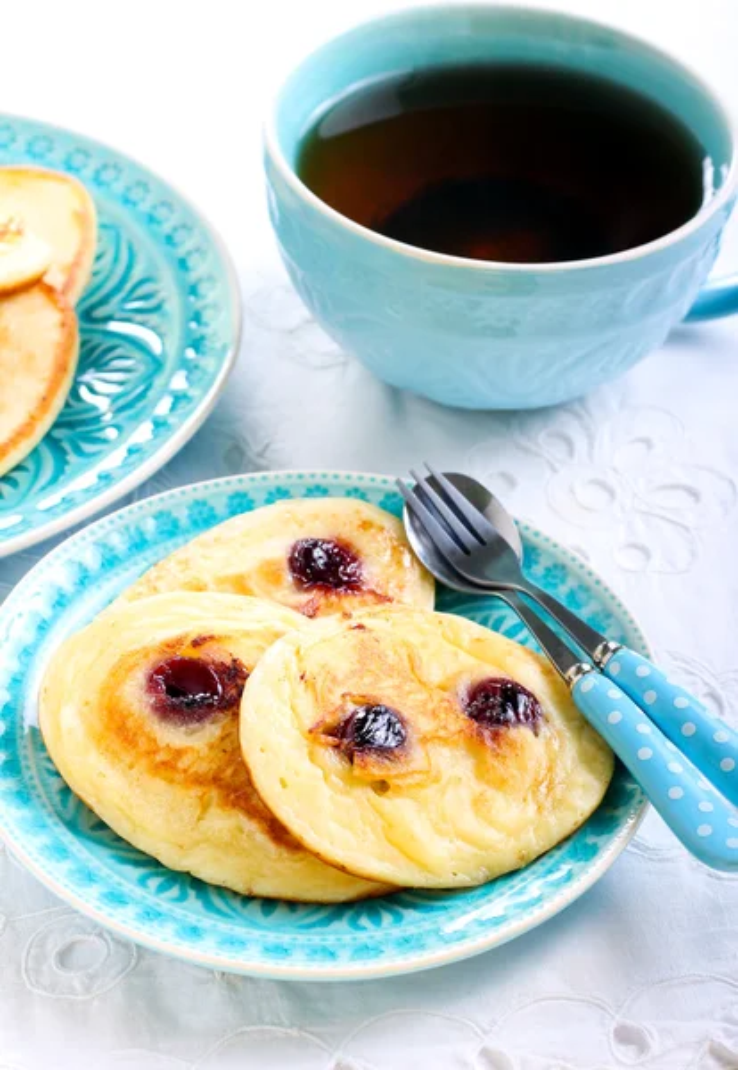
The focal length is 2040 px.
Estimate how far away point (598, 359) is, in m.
0.600
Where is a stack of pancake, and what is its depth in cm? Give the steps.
Pixel: (314, 717)
Opposite edges: (52, 664), (608, 776)
Size in pixels = √((608 - 52)² + (776 - 664)²) = 567 px
Actual size ≈ 14.1 cm
Distance = focal length × actual size / size in pixels = 2040 × 14.1 / 567 = 50.7 cm
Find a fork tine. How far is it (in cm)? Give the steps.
Pixel: (446, 514)
Opposite edges: (410, 469), (473, 548)
Size in pixels = √((473 - 410)² + (548 - 469)²) = 101 px
Actual size ≈ 2.8 cm
Distance = focal length × actual size / size in pixels = 2040 × 2.8 / 101 = 56.6 cm
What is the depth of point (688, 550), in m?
0.614
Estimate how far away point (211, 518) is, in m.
0.585
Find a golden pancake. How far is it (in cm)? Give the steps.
Pixel: (419, 748)
Opposite edges: (241, 708), (605, 787)
Size in pixels = √((605 - 241)² + (787 - 708)²) = 372 px
Actual size ≈ 9.1 cm
Distance = focal length × actual size / size in pixels = 2040 × 9.1 / 372 = 49.9 cm
